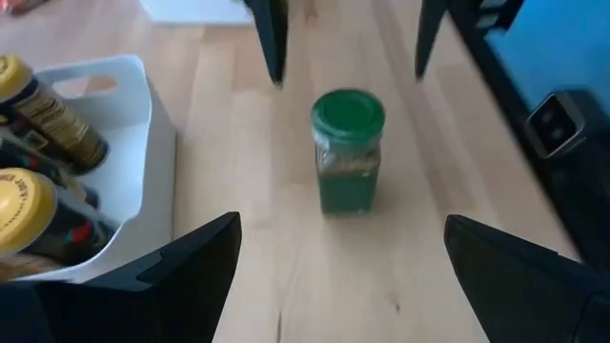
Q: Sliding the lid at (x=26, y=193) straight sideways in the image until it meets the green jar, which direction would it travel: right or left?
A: right
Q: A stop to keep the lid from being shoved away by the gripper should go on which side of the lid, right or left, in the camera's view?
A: left
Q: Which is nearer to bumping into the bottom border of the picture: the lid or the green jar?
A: the lid
